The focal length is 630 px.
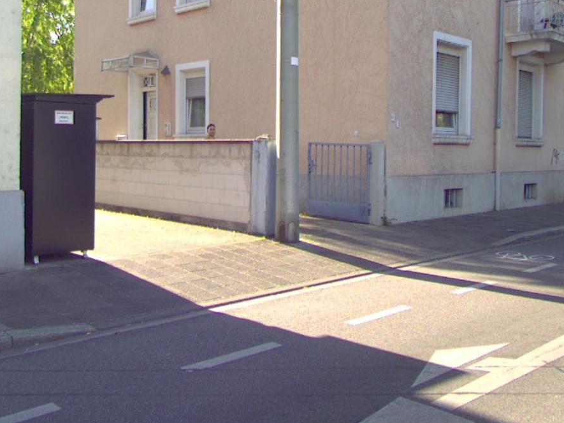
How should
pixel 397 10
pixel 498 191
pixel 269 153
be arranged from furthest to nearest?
pixel 498 191, pixel 397 10, pixel 269 153

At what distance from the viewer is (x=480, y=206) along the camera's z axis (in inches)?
609

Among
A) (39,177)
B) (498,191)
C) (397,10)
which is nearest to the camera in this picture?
(39,177)

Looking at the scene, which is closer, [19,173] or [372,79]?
[19,173]

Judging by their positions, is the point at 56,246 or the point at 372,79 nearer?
the point at 56,246

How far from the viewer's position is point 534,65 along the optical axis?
58.8ft

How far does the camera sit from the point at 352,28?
42.2ft

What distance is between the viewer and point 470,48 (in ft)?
48.7

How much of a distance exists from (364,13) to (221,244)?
613 centimetres

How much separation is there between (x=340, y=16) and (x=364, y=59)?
3.48 ft

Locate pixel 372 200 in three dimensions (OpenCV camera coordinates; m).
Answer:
(1.67, -0.21, 12.52)

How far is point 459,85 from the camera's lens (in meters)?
15.0

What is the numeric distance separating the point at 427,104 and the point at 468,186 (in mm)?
2404

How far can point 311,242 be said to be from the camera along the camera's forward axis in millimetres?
9778

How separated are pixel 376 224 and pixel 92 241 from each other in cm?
563

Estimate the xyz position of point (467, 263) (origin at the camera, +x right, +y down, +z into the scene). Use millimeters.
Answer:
(2464, 652, 9238)

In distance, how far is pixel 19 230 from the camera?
6.83m

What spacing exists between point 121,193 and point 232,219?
3230mm

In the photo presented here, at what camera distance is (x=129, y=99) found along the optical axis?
17905 mm

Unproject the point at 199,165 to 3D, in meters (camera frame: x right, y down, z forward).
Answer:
(-1.44, -0.76, 11.01)

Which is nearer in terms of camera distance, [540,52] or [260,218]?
[260,218]

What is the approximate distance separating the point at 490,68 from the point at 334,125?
15.2 ft

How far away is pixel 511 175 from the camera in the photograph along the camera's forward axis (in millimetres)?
16670
